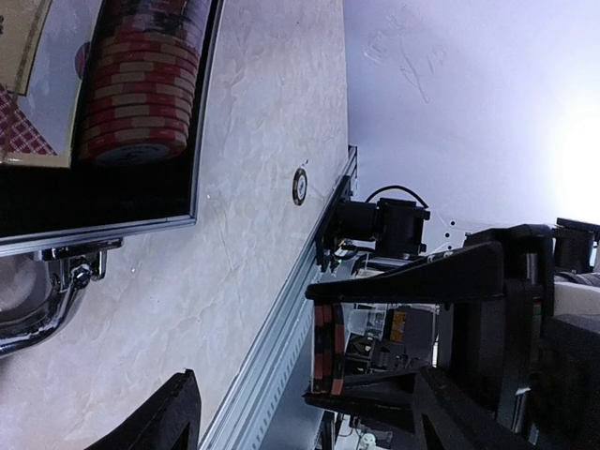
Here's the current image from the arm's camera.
Could you work out the distance between the surface at (460, 134) and the surface at (52, 219)? Report lengths in metres.
=> about 0.655 meters
Give me the depth of the surface at (245, 314). Report lengths in metres.
=> about 0.263 meters
Distance, the surface at (140, 174) to the surface at (260, 175)? Report lengths in metres.
=> about 0.155 meters
How far apart, point to point, are the surface at (245, 314) and the surface at (512, 396)? Report lengths in metres.
=> about 0.209 meters
